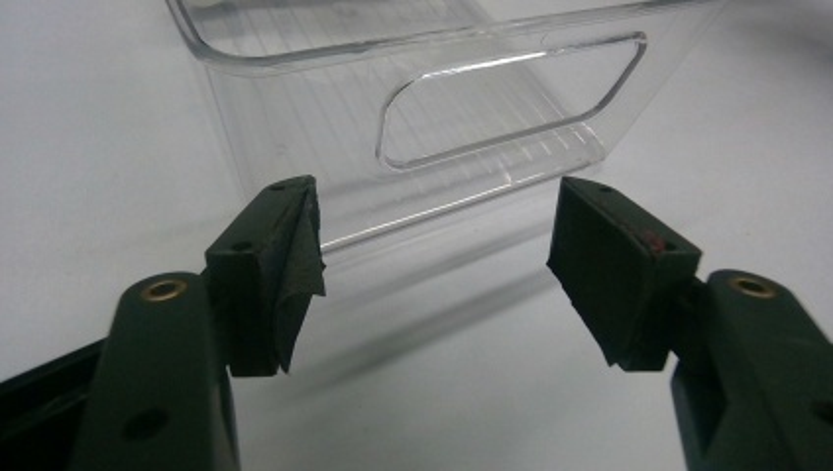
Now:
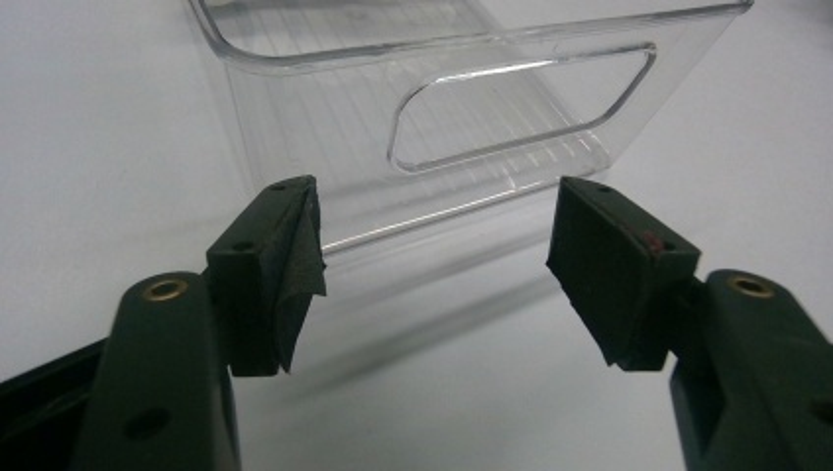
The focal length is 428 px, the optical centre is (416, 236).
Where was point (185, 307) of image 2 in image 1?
on the gripper
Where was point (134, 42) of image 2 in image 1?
[121, 45]
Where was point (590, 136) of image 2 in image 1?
[584, 128]
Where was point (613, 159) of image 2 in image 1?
[608, 151]
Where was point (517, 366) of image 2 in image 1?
[516, 360]
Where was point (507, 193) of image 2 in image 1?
[503, 187]
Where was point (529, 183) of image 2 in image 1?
[524, 177]
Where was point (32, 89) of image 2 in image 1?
[19, 95]
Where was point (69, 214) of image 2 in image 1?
[61, 222]
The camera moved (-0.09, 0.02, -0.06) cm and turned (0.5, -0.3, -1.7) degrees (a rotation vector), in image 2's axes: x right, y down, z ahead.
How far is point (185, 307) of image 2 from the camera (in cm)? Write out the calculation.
Match in image 1: it moves with the camera, so can't triangulate
Estimated depth ≈ 6.7 cm
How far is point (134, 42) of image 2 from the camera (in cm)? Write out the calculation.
Match in image 1: (121, 45)
Lens distortion: small
Corrected for the turn = (121, 45) rotated by (-0.5, 0.3, 1.7) degrees = (131, 42)
Shift in x = 131 − 134 = -3 px, too small to triangulate
Estimated depth ≈ 18.6 cm
